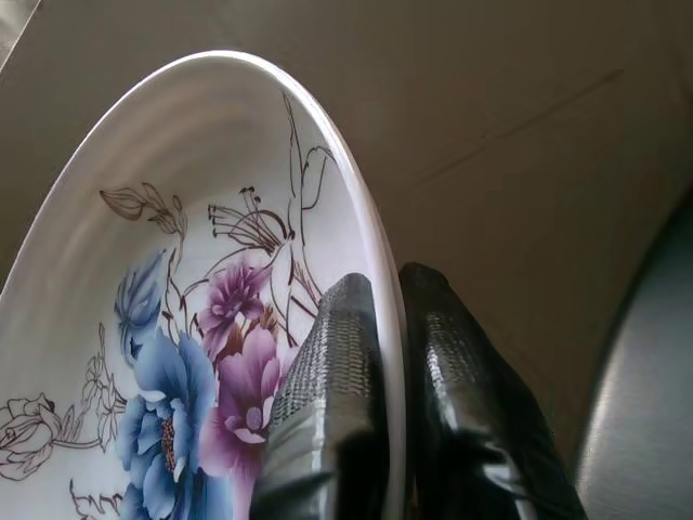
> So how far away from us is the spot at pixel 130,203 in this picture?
~18.3 cm
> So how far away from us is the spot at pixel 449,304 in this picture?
~7.3 cm
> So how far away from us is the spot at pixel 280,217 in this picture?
~13.2 cm
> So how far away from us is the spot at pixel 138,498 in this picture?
~14.5 cm
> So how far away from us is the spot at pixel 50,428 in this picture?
~18.8 cm
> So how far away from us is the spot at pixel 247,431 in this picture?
~12.2 cm
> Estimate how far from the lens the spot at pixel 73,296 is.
~19.9 cm
